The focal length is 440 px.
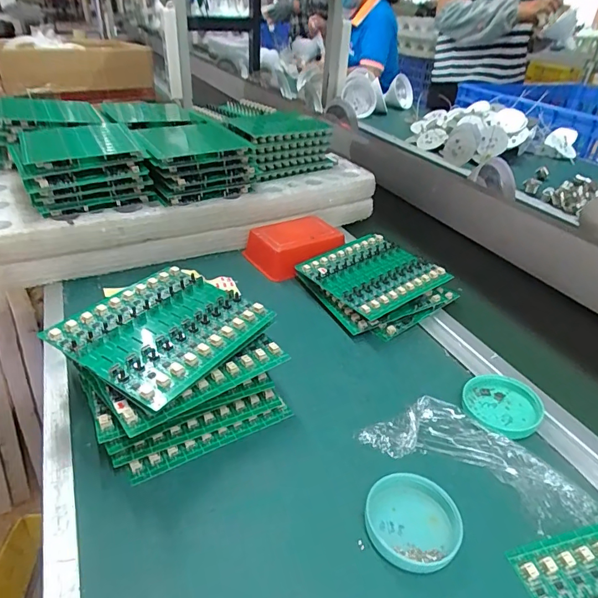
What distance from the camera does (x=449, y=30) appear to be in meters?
1.656

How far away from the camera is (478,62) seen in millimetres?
1706

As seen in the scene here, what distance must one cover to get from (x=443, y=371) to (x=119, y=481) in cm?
31.5

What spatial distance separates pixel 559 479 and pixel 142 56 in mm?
1516

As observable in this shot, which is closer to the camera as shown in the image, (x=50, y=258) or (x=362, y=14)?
(x=50, y=258)

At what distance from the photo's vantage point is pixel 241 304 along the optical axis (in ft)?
1.300

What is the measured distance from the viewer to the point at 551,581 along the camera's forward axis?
0.922ft

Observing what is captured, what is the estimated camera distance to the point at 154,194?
0.574m

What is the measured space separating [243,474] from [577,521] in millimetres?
246

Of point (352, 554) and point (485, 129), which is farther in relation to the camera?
point (485, 129)

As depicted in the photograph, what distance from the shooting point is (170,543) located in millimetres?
288

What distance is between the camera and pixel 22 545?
86.5cm

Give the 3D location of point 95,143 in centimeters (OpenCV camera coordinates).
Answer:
(-29.3, -22.5, 62.9)

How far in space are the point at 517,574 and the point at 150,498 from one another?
25.4 cm

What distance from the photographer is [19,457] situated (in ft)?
3.256

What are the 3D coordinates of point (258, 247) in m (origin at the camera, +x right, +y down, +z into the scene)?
(-0.054, -0.069, 0.591)

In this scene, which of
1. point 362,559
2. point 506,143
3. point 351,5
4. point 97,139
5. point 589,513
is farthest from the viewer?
point 351,5

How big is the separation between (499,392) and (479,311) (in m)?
0.167

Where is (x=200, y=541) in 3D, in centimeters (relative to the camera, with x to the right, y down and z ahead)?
(-6.5, 16.1, 28.9)

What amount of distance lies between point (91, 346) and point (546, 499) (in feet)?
1.195

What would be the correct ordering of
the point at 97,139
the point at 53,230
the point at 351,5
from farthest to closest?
the point at 351,5
the point at 97,139
the point at 53,230

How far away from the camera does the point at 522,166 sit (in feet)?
4.012

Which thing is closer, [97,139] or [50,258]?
[50,258]
